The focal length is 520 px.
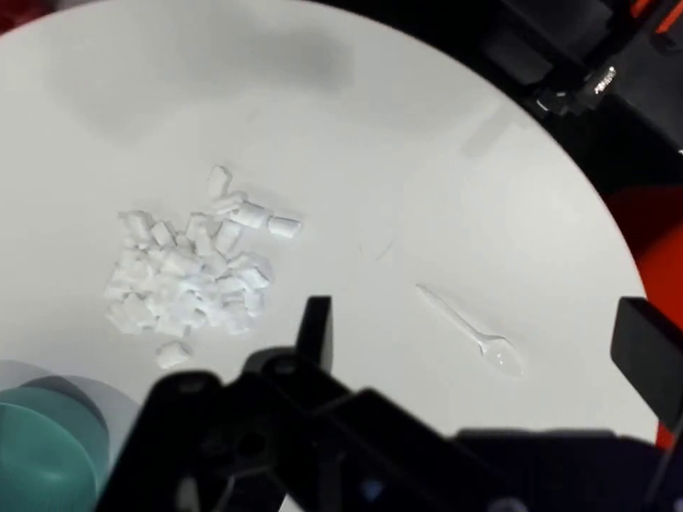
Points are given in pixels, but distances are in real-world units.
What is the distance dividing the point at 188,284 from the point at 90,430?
0.197 meters

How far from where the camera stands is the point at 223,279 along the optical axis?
0.528 meters

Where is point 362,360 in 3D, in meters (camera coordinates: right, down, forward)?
(0.022, 0.110, 0.546)

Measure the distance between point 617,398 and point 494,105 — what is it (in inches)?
13.26

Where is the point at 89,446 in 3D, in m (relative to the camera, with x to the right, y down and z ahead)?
(-0.257, 0.195, 0.550)

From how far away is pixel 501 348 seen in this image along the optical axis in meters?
0.530

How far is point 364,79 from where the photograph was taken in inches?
18.13

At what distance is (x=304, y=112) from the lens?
47.5cm

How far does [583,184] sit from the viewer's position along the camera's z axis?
472mm

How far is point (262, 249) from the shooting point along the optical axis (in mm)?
519

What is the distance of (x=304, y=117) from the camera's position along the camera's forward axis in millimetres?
476

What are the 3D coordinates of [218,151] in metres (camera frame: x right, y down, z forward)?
(-0.113, -0.098, 0.494)

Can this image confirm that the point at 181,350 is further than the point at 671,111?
Yes

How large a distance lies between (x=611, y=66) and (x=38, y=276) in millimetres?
553

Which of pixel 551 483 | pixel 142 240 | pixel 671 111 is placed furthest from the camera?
pixel 142 240

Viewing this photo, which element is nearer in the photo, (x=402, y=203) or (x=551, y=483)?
(x=551, y=483)

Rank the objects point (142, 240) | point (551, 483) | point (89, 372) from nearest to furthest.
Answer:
point (551, 483) < point (142, 240) < point (89, 372)

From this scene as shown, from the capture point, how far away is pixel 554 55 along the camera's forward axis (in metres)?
0.374

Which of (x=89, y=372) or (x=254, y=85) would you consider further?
(x=89, y=372)

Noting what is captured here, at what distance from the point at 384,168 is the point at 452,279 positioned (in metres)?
0.128

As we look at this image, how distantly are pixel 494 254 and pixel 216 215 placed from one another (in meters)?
0.271

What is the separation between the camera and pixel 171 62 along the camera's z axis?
1.551 feet

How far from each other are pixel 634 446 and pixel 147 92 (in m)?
0.489
